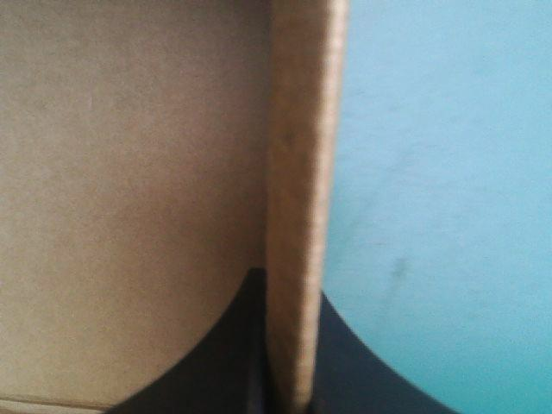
(1) Estimate how far from the lens the spot at pixel x=517, y=112 is. (Unit: mm)
Solution: 200mm
(2) From the camera, how far is the spot at pixel x=487, y=361? (Unit: mm)
Solution: 215mm
(3) Depth reading at the spot at pixel x=536, y=178? (Unit: mm)
Solution: 206mm
(4) Calculate the distance from the spot at pixel x=451, y=262 to the spot at pixel x=469, y=376. (Unit: mm)
Solution: 60mm
(5) What's the distance from my viewpoint to the spot at pixel x=451, y=262? (Unit: mm)
Solution: 209mm
